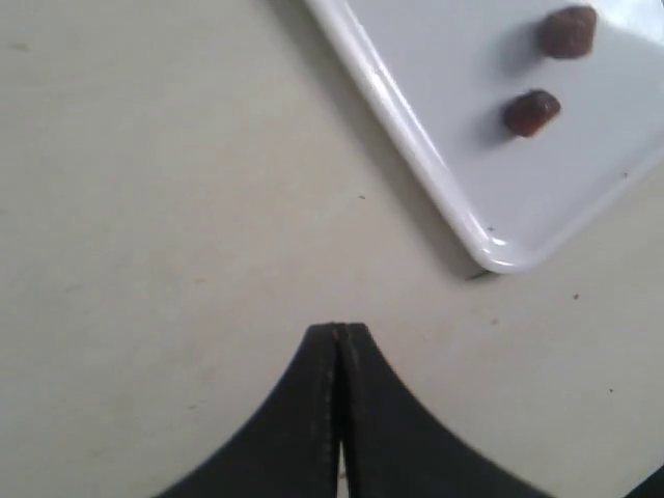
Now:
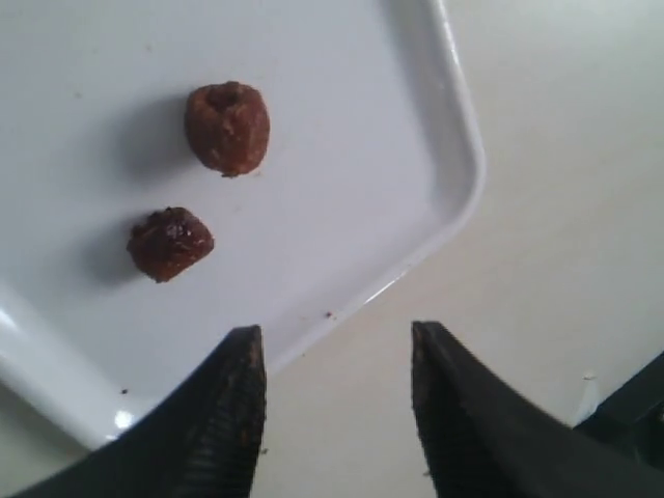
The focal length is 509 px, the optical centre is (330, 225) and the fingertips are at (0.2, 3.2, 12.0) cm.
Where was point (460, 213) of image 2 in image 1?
out of view
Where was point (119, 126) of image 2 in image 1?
[500, 41]
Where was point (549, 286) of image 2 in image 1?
out of view
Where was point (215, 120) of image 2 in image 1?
[571, 20]
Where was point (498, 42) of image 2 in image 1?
out of view
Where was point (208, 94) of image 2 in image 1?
[560, 12]
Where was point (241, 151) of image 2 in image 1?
[586, 37]
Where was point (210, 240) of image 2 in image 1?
[560, 108]
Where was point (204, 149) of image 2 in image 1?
[558, 44]
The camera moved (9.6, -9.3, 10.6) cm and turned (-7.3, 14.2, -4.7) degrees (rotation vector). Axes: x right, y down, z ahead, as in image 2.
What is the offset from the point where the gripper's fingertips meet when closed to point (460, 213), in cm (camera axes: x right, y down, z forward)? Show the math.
In image 1: out of view, so can't triangulate
Depth by eye ≈ 23.5 cm
Right of the camera = (x − centre x) × depth ÷ focal length = (460 − 330) × 23.5 ÷ 509 = 6.0 cm
Down from the camera = (y − centre y) × depth ÷ focal length = (213 − 225) × 23.5 ÷ 509 = -0.6 cm
Offset = (right, down, depth) − fingertips = (6.0, -0.6, 23.5) − (0.2, 3.2, 12.0) = (5.8, -3.8, 11.5) cm
Would the fingertips close on that exact spot? no
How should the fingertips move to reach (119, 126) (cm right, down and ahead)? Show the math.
In image 1: (500, 41)
Lens distortion: small
With the camera's turn undone = (500, 41) rotated by (7.3, -14.2, 4.7) degrees = (390, -14)
Parallax in x = 390 − 119 = 271 px
Pixels from centre = 390 − 330 = 60 px
Depth = (focal length × move right − pixels from centre × move ahead) ÷ parallax = (509 × 9.6 − 60 × 10.6) ÷ 271 = (4886.4 − 636) ÷ 271 = 4250.4 ÷ 271 = 15.7 cm
Right of the camera = (x − centre x) × depth ÷ focal length = (119 − 330) × 15.7 ÷ 509 = -6.5 cm
Down from the camera = (y − centre y) × depth ÷ focal length = (126 − 225) × 15.7 ÷ 509 = -3.1 cm
Offset = (right, down, depth) − fingertips = (-6.5, -3.1, 15.7) − (0.2, 3.2, 12.0) = (-6.7, -6.3, 3.7) cm
Would the fingertips close on that exact spot? no
